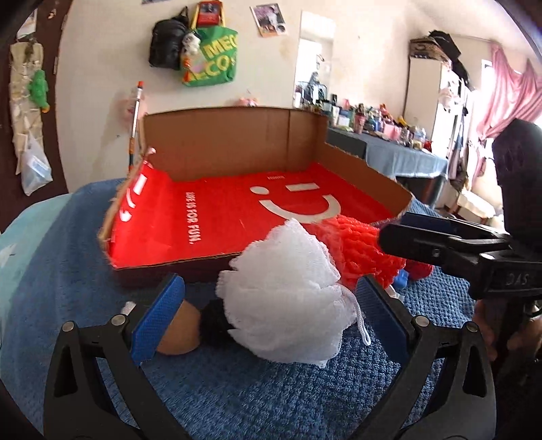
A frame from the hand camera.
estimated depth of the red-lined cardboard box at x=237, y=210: 29.6 cm
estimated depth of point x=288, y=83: 126.9 cm
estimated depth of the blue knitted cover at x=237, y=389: 10.4 cm
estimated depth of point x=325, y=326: 9.9 cm
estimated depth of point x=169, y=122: 31.5 cm
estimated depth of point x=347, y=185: 36.4 cm
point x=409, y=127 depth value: 143.4 cm
